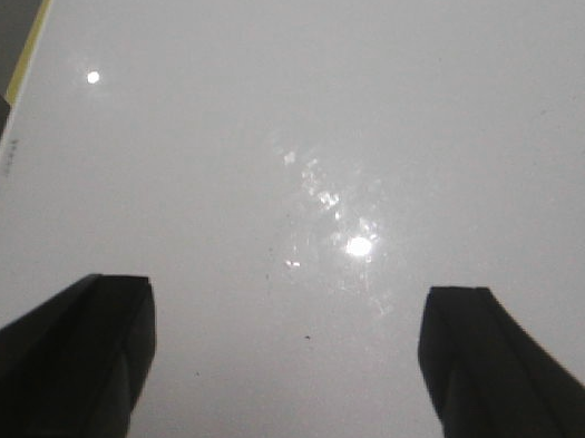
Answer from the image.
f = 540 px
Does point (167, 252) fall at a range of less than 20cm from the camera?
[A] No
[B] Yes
A

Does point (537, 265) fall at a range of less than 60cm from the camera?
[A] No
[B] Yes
B

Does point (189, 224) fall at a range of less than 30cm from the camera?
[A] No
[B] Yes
A

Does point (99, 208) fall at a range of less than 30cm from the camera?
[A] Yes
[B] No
B

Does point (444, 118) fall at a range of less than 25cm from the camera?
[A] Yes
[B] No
B

